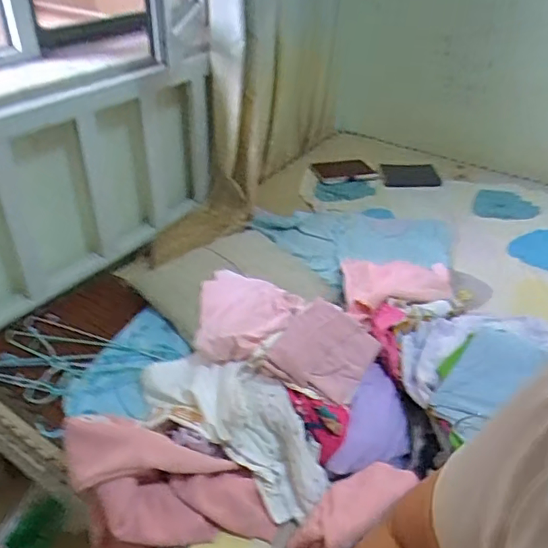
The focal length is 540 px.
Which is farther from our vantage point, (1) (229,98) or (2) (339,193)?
(2) (339,193)

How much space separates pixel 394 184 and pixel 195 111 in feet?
2.720

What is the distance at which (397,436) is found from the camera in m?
1.021

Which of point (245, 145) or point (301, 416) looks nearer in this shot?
point (301, 416)

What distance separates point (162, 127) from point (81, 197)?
281 mm

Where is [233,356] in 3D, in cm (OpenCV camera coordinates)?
(-8.0, 16.5, 107.3)

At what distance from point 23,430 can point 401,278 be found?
1.006m

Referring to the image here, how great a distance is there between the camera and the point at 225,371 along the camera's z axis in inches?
41.17

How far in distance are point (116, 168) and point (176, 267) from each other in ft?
1.077

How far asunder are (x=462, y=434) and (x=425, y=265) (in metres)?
0.744

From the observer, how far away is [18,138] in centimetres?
111.5

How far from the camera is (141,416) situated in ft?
3.512

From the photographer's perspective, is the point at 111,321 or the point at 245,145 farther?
the point at 245,145

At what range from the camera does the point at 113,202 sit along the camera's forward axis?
1.451 m

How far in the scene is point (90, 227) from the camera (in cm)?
140.5

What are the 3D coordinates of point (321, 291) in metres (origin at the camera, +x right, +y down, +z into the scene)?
(0.130, 0.047, 1.463)

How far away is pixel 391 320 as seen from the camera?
1.125 metres

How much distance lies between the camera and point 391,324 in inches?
44.11

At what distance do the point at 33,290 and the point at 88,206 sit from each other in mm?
251

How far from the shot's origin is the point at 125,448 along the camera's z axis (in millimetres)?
878

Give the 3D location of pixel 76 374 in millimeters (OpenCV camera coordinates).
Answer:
(-425, 217, 1155)

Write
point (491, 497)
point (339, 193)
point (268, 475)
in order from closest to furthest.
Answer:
point (491, 497) → point (268, 475) → point (339, 193)

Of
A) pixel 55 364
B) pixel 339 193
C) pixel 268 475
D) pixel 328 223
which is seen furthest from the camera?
pixel 339 193
